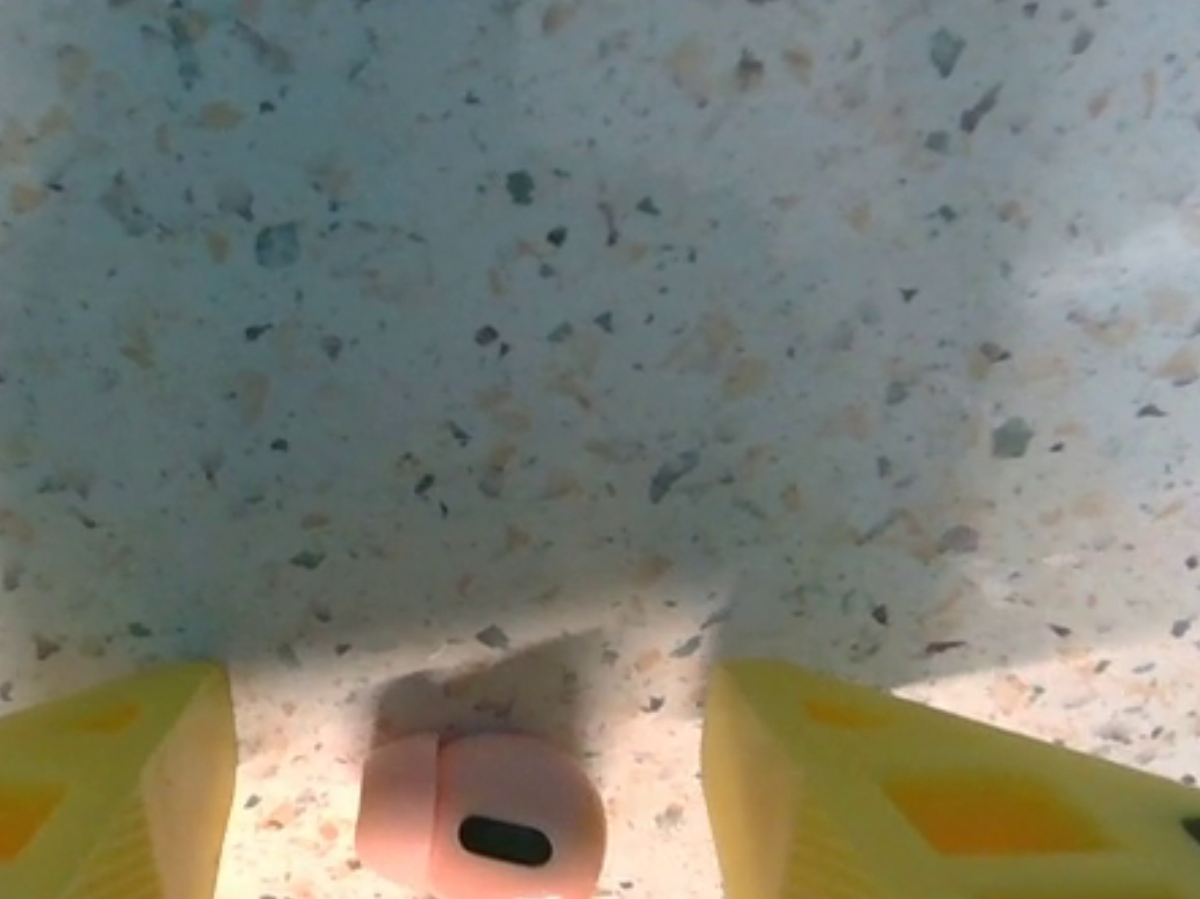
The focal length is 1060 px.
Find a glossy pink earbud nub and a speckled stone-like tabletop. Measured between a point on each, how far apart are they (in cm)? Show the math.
Glossy pink earbud nub: at (483, 832), depth ≈ 8.9 cm
Speckled stone-like tabletop: at (396, 69), depth ≈ 7.2 cm
Difference in the image plane ≈ 6.1 cm
Depth difference = 8.9 - 7.2 = 1.7 cm
Straight-line distance = √(difference in the image plane² + depth difference²) = √(6.1² + 1.7²) = 6.3 cm
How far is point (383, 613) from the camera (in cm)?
8.9
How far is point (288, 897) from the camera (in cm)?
10.1
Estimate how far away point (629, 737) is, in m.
0.097
